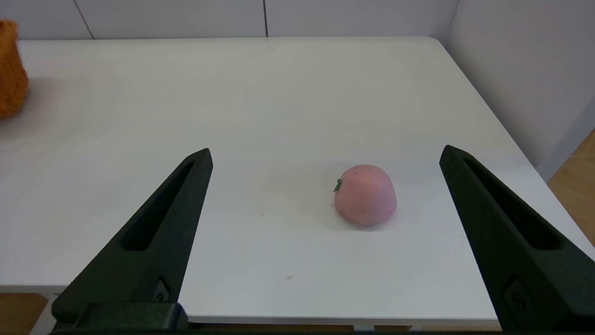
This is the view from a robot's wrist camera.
10 cm of clearance, enough for the peach? Write 1 for yes and 0 for no.
1
What's the z-distance of the peach from the camera?
26.9 cm
